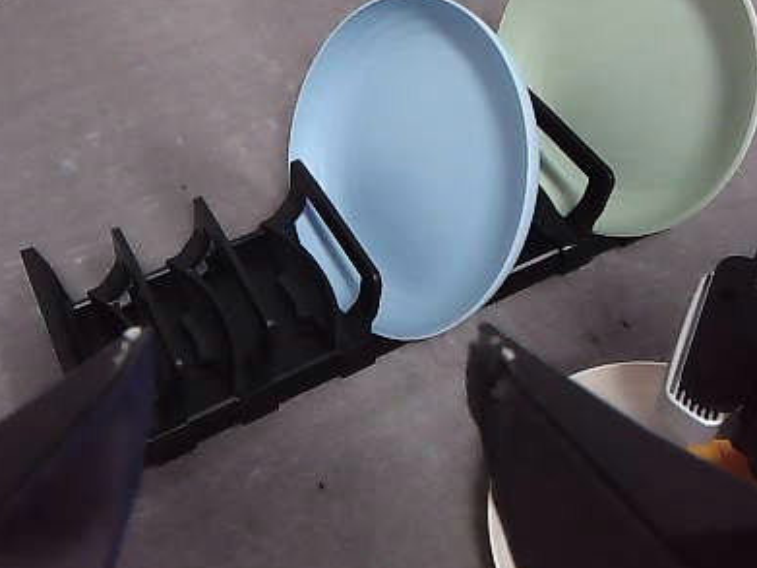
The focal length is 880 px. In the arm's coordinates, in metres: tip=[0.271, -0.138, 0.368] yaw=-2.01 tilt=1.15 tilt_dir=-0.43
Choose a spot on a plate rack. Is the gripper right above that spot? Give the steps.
Plate rack: pixel (204, 334)
Spot straight below the gripper: below the image
Gap right in the image ≈ -0.071 m
Gap up in the image ≈ 0.240 m
Image right, in the arm's axes = (cos(yaw), sin(yaw)) = (cos(-2.01), sin(-2.01)) = (-0.425, -0.905)
Image up, in the arm's axes = (-sin(yaw), cos(yaw)) = (0.905, -0.425)
Move = gap right × image right + gap up × image up = -0.071 × (-0.425, -0.905) + 0.240 × (0.905, -0.425) = (0.247, -0.038) m
Goal = tip + move = (0.271, -0.138) + (0.247, -0.038) = (0.518, -0.176) m
Length of the move = √(0.247² + (-0.038)²) = 0.250 m
Lined up (within 0.02 m)? 0.250 ≥ 0.02, so no
